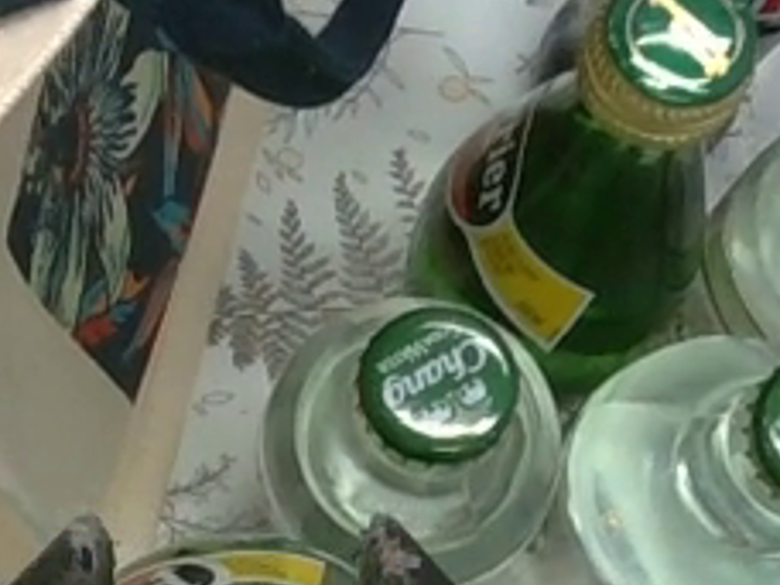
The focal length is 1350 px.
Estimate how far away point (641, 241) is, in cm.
27.1
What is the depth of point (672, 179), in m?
0.254
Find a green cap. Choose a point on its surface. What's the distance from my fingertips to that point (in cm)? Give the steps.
Where the fingertips would meet: at (235, 551), depth ≈ 14.9 cm
Green cap: at (439, 381), depth ≈ 22.8 cm
Ahead = object depth − fingertip depth = 22.8 − 14.9 = 7.9 cm
Right of the fingertips ≈ 3.4 cm
Down from the fingertips ≈ -1.9 cm
Total distance = √(ahead² + right² + down²) = √(7.9² + 3.4² + (-1.9)²) = 8.8 cm
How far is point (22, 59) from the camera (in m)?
0.153
